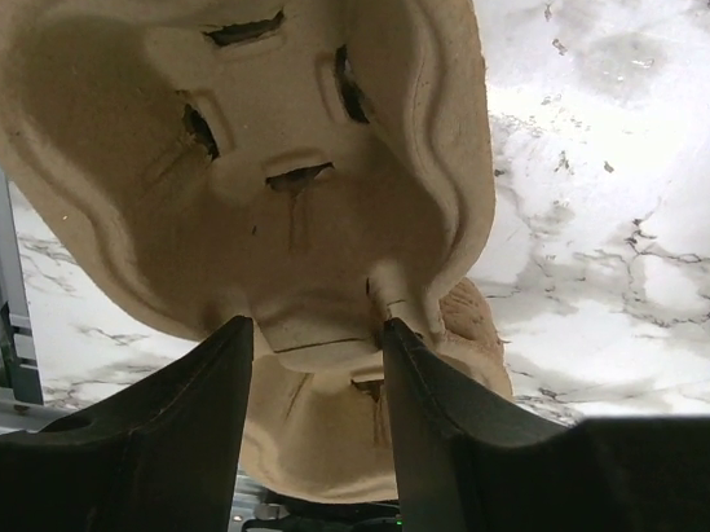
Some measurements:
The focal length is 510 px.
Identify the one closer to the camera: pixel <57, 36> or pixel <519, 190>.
pixel <57, 36>
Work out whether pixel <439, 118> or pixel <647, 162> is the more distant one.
pixel <647, 162>
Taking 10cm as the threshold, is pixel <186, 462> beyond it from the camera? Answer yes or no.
no
